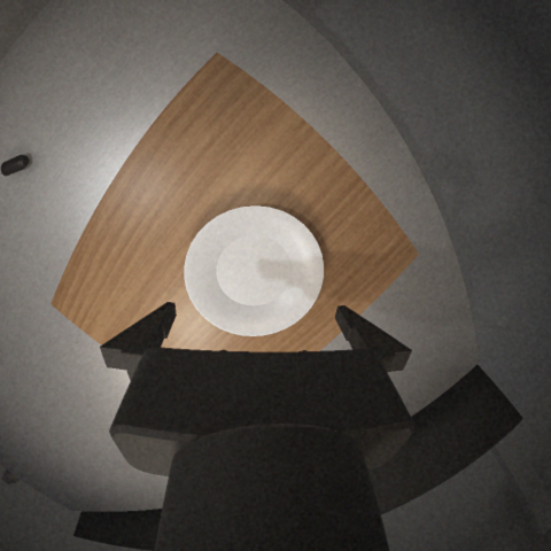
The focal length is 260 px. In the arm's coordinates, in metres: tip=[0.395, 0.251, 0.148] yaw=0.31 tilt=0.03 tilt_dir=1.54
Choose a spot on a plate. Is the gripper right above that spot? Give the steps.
Plate: at (254, 271)
Where the gripper would land: (251, 255)
Offset right in the picture ≈ 0.004 m
Offset up in the picture ≈ -0.018 m
Picture right, in the arm's axes = (cos(yaw), sin(yaw)) = (cos(0.31), sin(0.31)) = (0.952, 0.305)
Picture up, in the arm's axes = (-sin(yaw), cos(yaw)) = (-0.305, 0.952)
Move = offset right × picture right + offset up × picture up = 0.004 × (0.952, 0.305) + (-0.018) × (-0.305, 0.952) = (0.009, -0.016) m
Target = tip + move = (0.395, 0.251) + (0.009, -0.016) = (0.404, 0.235) m
Length of the move = √(0.009² + (-0.016)²) = 0.018 m
Lined up (within 0.02 m)? 0.018 < 0.02, so yes
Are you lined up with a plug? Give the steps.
Plug: at (13, 165)
Where the gripper would land: (251, 255)
Offset right in the picture ≈ -0.283 m
Offset up in the picture ≈ 0.118 m
Picture right, in the arm's axes = (cos(yaw), sin(yaw)) = (cos(0.31), sin(0.31)) = (0.952, 0.305)
Picture up, in the arm's axes = (-sin(yaw), cos(yaw)) = (-0.305, 0.952)
Move = offset right × picture right + offset up × picture up = -0.283 × (0.952, 0.305) + 0.118 × (-0.305, 0.952) = (-0.305, 0.026) m
Target = tip + move = (0.395, 0.251) + (-0.305, 0.026) = (0.090, 0.277) m
Length of the move = √((-0.305)² + 0.026²) = 0.306 m
Lined up (within 0.02 m)? 0.306 ≥ 0.02, so no
